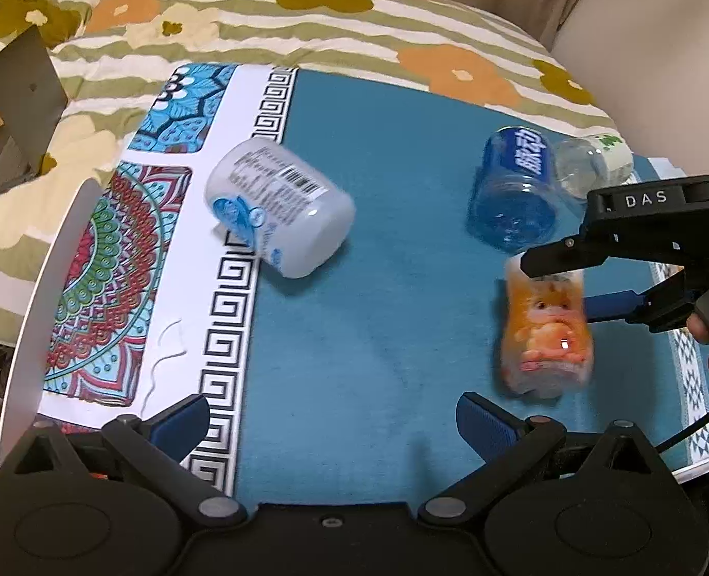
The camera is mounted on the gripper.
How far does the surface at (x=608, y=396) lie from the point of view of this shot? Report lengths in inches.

I'd say 10 in.

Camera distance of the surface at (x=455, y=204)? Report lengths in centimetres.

It's 30 cm away.

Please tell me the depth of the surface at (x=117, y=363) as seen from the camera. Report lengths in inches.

8 in, roughly.

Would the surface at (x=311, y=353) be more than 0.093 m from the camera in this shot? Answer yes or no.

Yes

